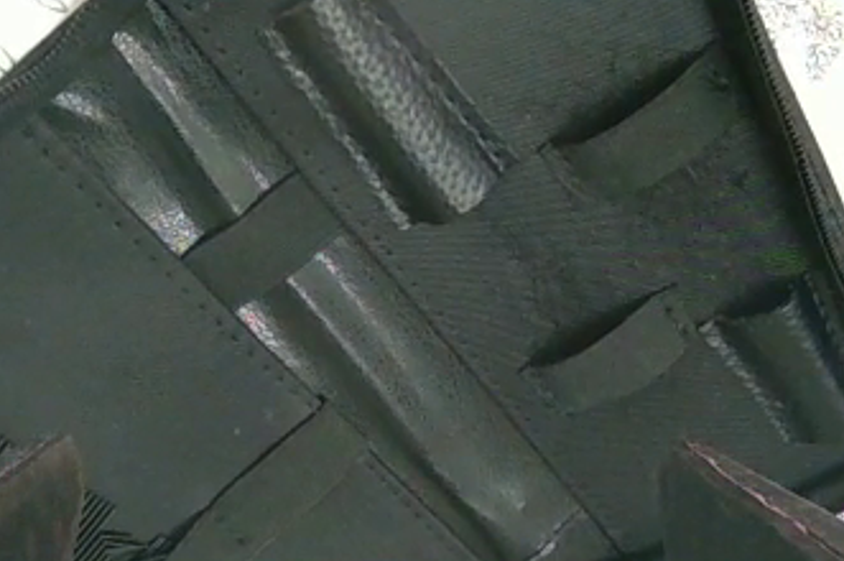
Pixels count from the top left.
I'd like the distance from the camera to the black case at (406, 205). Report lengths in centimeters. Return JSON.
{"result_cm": 21.1}
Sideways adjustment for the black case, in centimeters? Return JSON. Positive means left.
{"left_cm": -0.7}
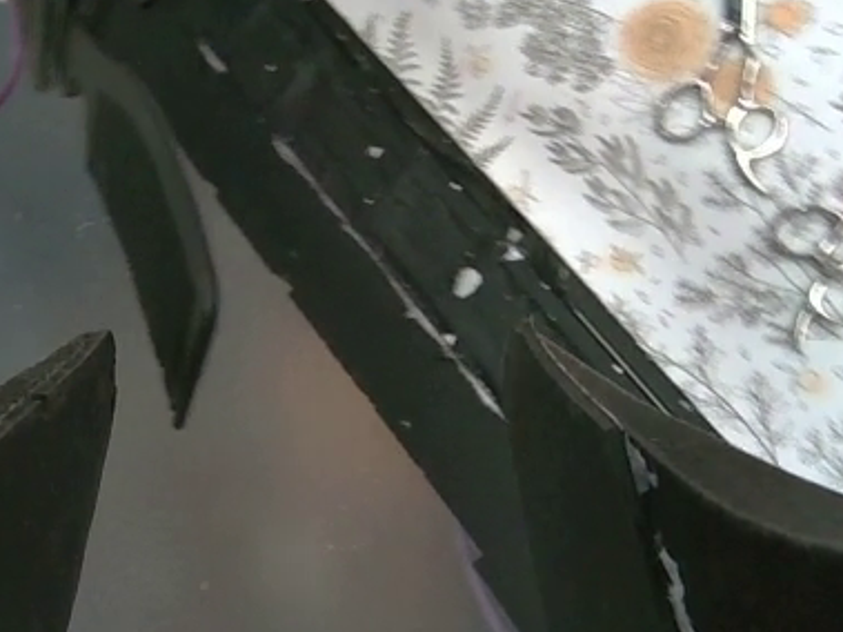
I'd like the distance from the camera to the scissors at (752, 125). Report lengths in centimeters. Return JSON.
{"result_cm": 40.6}
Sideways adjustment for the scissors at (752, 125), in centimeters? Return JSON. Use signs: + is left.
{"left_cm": -20.4}
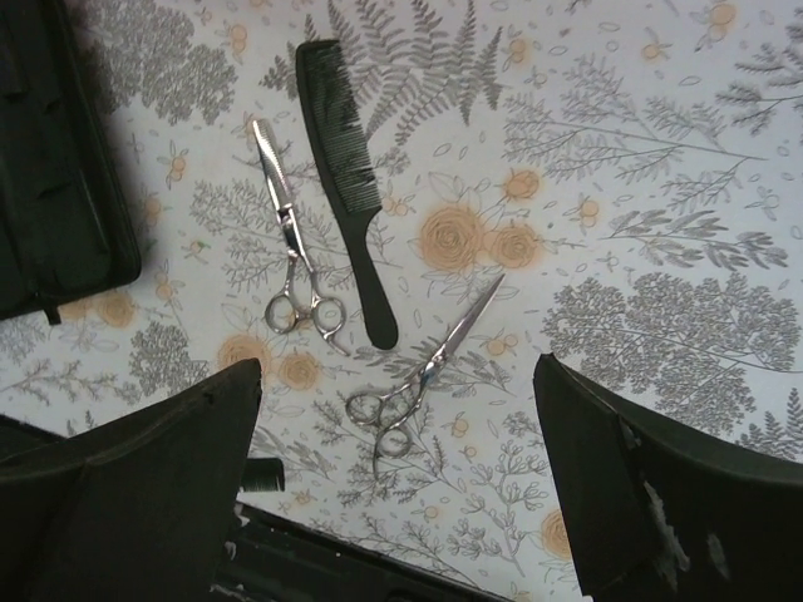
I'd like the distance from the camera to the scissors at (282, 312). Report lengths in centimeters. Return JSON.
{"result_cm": 34.6}
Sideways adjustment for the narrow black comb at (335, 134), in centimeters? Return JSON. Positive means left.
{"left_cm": 4.3}
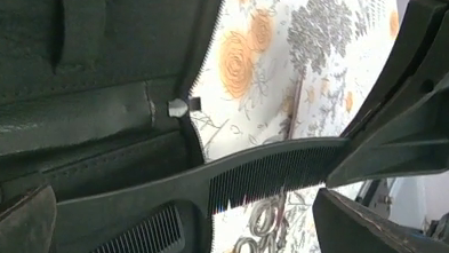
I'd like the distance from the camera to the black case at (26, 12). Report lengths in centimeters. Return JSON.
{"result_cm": 16.3}
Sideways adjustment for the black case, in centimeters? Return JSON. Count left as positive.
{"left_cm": 5.8}
